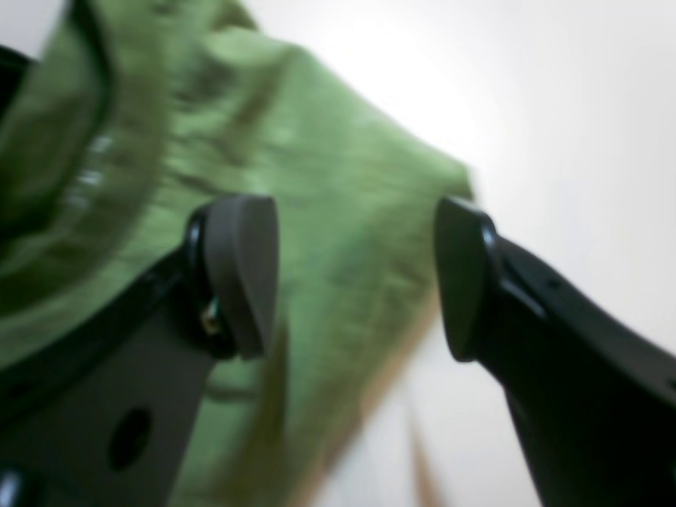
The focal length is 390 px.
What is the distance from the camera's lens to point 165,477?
0.08 meters

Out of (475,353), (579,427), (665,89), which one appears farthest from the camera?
(665,89)

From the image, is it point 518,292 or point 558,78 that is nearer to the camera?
point 518,292

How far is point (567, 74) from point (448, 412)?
7.81 inches

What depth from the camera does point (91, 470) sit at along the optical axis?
2.29 inches

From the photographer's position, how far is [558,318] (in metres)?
0.06

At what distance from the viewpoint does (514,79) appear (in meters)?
0.22

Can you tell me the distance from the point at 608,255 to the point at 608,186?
38 millimetres

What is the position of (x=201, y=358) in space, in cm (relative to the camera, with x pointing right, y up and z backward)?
(-3.1, -2.4, -8.8)

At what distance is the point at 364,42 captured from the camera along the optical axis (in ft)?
0.74

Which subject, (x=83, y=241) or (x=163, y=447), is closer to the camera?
(x=163, y=447)

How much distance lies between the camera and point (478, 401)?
0.583 feet

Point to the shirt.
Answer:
(326, 210)

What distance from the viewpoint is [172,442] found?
7.7cm

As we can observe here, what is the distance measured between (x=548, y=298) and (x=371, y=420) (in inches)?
5.06

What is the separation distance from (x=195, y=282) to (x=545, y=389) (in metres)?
0.07

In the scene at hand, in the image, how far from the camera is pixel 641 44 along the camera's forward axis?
8.57 inches

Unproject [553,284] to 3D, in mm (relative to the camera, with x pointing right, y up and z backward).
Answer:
(41, -6, -72)
